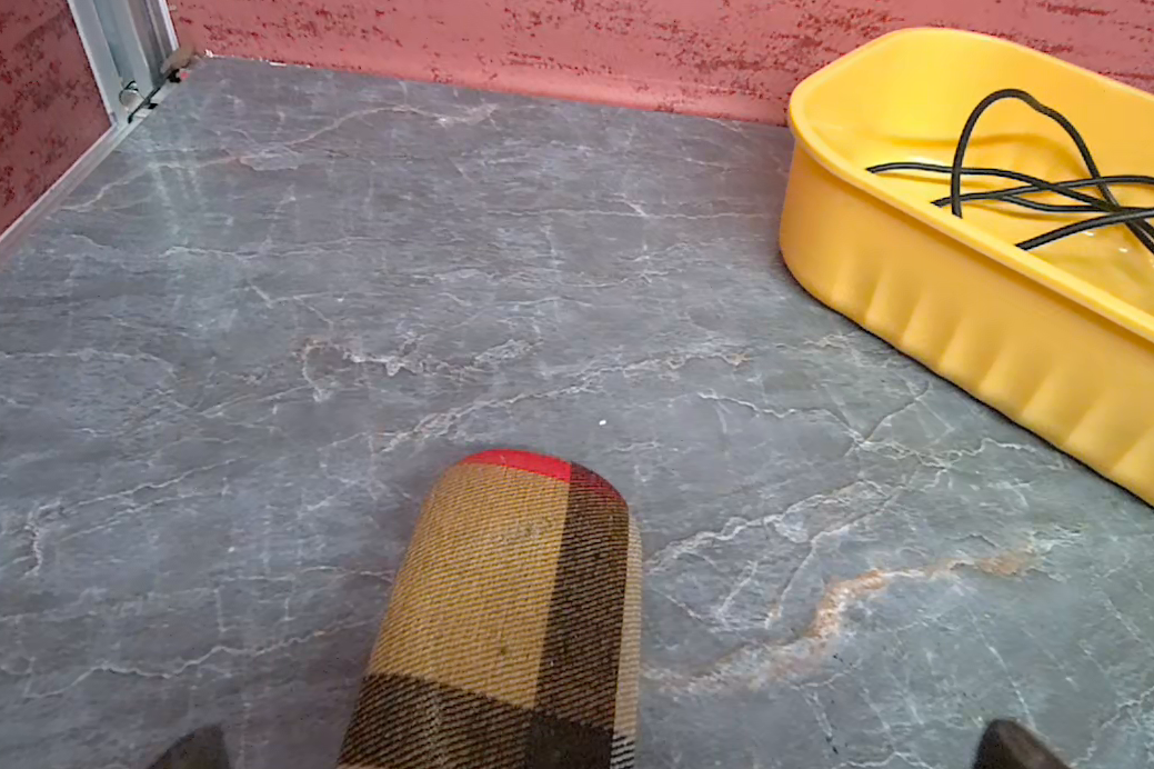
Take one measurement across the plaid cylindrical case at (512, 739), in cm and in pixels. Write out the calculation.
Real size ≈ 5.8 cm
Edges: (350, 727), (633, 748)
Size in pixels = √((633 − 350)² + (748 − 727)²) = 284 px
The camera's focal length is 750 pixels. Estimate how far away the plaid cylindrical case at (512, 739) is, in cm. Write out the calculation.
Distance = focal length × real size / size in pixels = 750 × 5.8 / 284 = 15.3 cm
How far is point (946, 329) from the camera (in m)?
0.262
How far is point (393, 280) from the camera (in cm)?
30.1
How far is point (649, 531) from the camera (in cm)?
23.1
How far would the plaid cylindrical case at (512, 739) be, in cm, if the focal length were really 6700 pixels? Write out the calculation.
Distance = focal length × real size / size in pixels = 6700 × 5.8 / 284 = 136.8 cm
